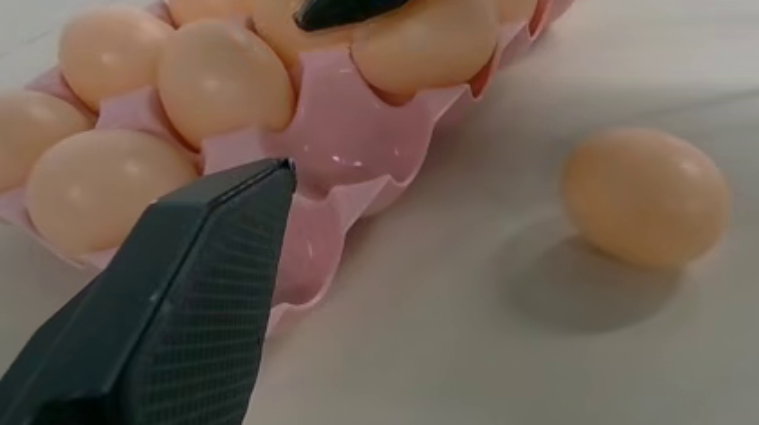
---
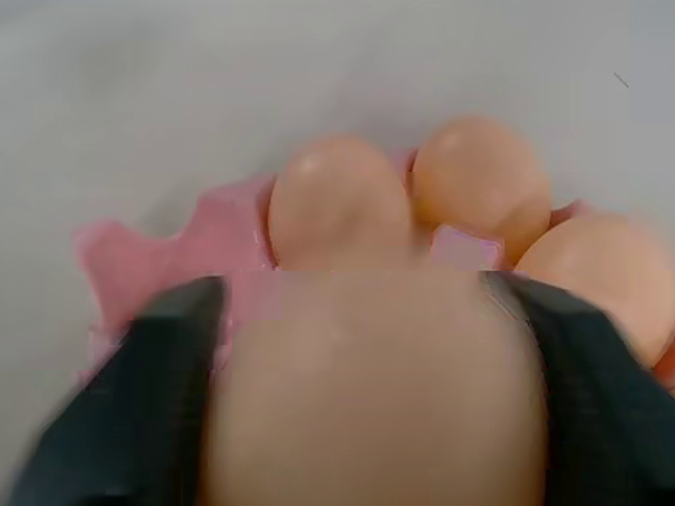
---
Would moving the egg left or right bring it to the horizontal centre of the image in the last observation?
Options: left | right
left
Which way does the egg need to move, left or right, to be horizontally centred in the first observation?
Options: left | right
left
